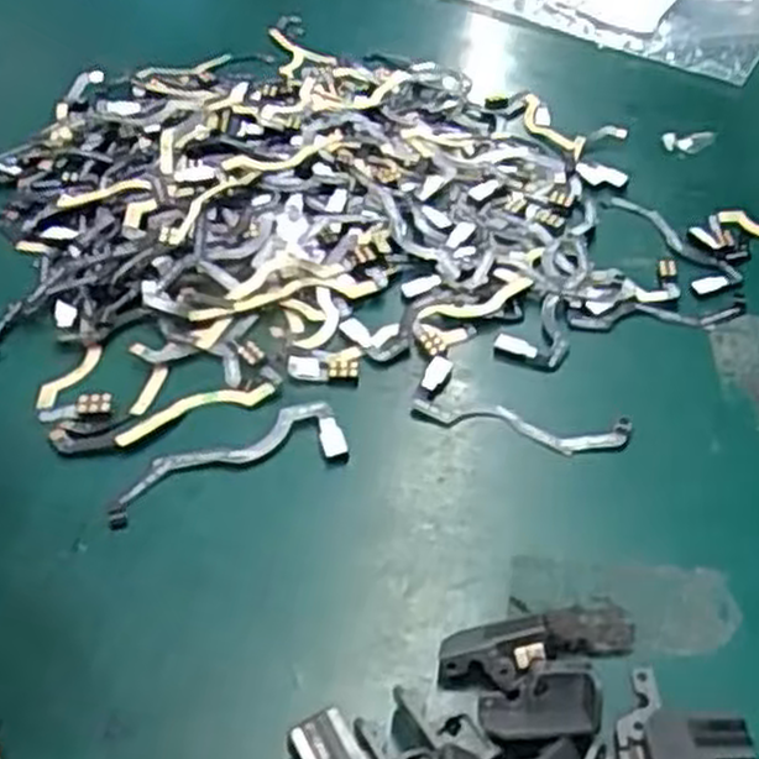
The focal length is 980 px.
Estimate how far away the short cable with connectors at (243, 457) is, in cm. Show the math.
Opposite edges: (109, 510), (346, 437)
Real size ≈ 5.6 cm
Size in the image = √((346 - 109)² + (510 - 437)²) = 248 px
Depth = focal length · real size / size in the image = 980 · 5.6 / 248 = 22.1 cm
